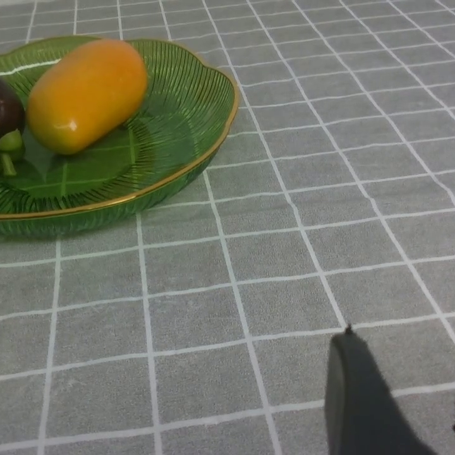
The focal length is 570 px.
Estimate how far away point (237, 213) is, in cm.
35.5
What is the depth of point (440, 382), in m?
0.255
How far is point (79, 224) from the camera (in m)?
0.317
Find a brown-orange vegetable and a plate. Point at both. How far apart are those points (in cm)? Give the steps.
Brown-orange vegetable: pixel (86, 97), depth ~ 38.6 cm
Plate: pixel (72, 193), depth ~ 38.0 cm
Difference in the image plane ~ 6.6 cm
Depth difference = 38.6 - 38.0 = 0.6 cm
Total distance = sqrt(difference in the image plane**2 + depth difference**2) = sqrt(6.6**2 + 0.6**2) = 6.6 cm
